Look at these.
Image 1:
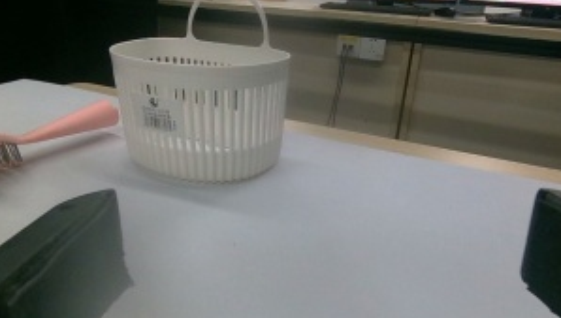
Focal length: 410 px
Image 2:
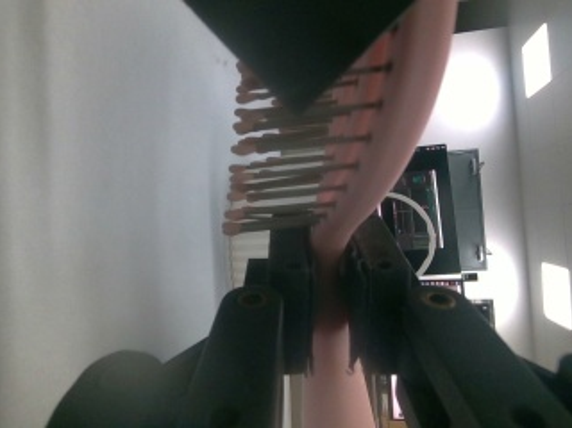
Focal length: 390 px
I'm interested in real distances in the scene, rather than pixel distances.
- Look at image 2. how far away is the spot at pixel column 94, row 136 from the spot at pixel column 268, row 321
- About 127 millimeters apart.
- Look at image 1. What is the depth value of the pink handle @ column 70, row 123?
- Around 393 millimeters.
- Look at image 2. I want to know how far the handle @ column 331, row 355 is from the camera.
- I'd say 88 millimeters.
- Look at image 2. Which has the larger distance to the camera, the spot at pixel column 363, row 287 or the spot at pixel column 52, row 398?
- That would be the spot at pixel column 52, row 398.
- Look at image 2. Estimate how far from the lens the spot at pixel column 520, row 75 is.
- That's 3710 millimeters.
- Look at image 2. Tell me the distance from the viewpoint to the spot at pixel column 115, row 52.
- 173 millimeters from the camera.
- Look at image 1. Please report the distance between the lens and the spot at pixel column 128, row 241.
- About 269 millimeters.
